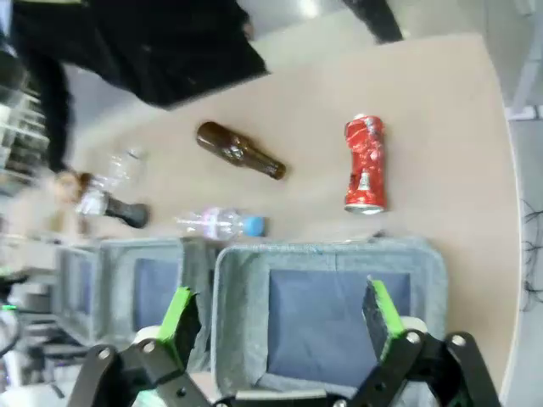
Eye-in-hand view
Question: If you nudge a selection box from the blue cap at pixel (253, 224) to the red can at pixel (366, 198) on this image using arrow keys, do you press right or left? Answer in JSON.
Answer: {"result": "right"}

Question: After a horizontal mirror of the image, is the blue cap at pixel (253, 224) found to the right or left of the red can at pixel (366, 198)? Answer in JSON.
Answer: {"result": "right"}

